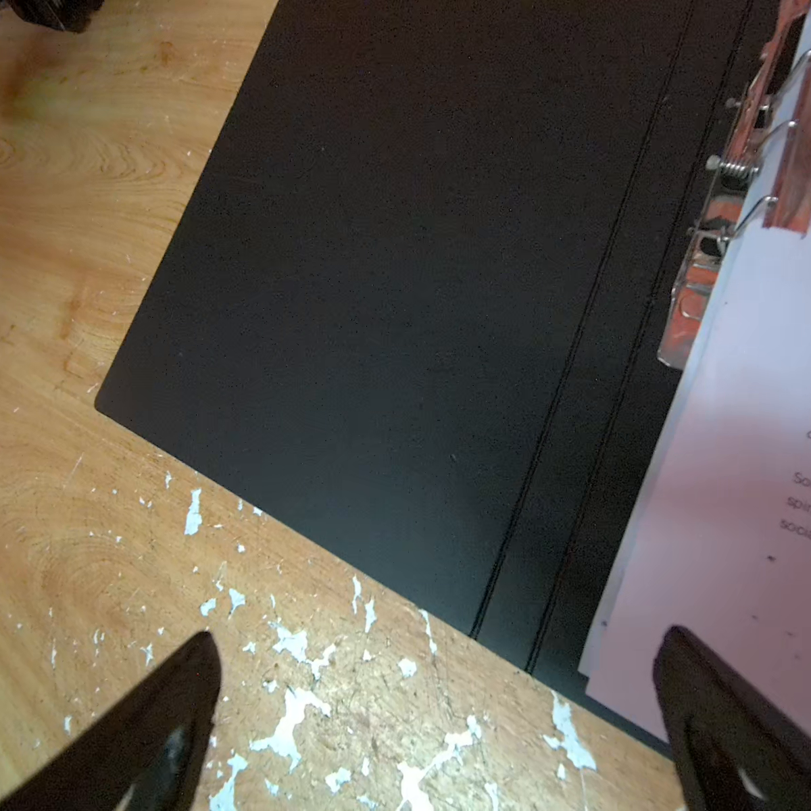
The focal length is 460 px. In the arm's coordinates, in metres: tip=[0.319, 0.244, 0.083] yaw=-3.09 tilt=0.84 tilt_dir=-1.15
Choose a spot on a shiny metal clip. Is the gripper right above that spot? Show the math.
Shiny metal clip: at (748, 160)
Spot straight below the gripper: (508, 609)
Gap right in the picture ≈ 0.091 m
Gap up in the picture ≈ 0.133 m
Picture right, in the arm's axes = (cos(yaw), sin(yaw)) = (cos(-3.09), sin(-3.09)) = (-0.999, -0.052)
Picture up, in the arm's axes = (-sin(yaw), cos(yaw)) = (0.052, -0.999)
Move = gap right × picture right + gap up × picture up = 0.091 × (-0.999, -0.052) + 0.133 × (0.052, -0.999) = (-0.084, -0.138) m
Goal = tip + move = (0.319, 0.244) + (-0.084, -0.138) = (0.235, 0.106) m
Length of the move = √((-0.084)² + (-0.138)²) = 0.162 m
Lined up (within 0.02 m)? 0.162 ≥ 0.02, so no
